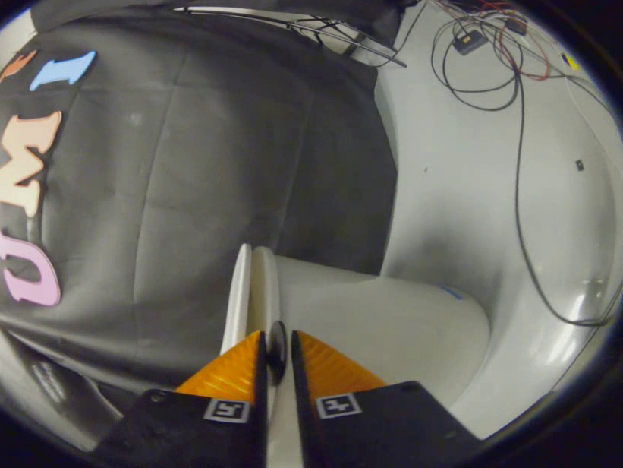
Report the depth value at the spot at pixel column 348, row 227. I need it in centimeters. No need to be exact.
62 centimeters
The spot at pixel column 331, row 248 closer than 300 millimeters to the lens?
no
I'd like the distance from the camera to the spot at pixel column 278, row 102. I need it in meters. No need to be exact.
0.51 meters
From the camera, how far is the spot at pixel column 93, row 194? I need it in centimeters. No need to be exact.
43 centimeters
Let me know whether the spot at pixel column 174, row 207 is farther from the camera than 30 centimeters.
yes
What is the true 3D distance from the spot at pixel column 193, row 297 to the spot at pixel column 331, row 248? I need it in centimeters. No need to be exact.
38 centimeters
